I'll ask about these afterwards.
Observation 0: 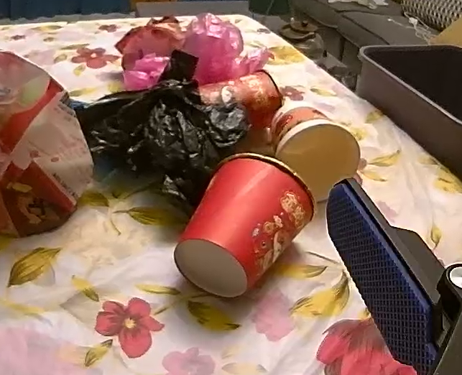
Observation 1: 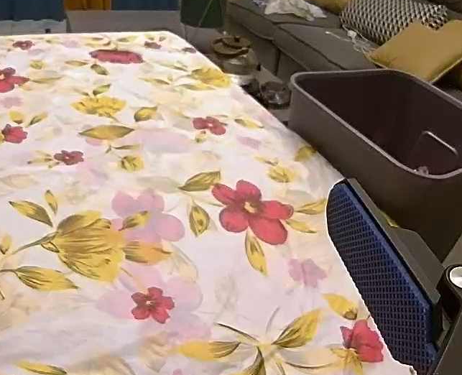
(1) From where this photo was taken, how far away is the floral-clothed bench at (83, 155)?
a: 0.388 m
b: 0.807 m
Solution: a
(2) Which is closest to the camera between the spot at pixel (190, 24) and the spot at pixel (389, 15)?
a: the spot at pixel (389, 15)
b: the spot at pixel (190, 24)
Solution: b
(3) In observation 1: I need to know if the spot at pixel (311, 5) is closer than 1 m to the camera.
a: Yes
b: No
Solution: b
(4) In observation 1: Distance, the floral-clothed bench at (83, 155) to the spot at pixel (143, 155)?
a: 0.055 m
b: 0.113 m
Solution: a
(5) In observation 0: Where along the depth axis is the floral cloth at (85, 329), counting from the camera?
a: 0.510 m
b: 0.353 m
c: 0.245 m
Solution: c
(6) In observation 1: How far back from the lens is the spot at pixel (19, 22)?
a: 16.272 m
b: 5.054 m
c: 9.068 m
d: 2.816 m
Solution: d
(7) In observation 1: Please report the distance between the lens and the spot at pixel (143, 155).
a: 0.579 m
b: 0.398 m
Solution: b
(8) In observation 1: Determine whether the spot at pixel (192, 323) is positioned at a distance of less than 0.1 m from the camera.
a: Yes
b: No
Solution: b
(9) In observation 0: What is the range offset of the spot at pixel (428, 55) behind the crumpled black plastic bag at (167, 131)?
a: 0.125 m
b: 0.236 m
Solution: b
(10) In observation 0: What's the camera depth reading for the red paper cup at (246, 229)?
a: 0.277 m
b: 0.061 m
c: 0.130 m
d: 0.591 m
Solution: a
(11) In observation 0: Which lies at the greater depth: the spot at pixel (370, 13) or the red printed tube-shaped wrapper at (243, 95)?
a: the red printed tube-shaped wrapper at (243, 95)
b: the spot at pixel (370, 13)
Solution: b
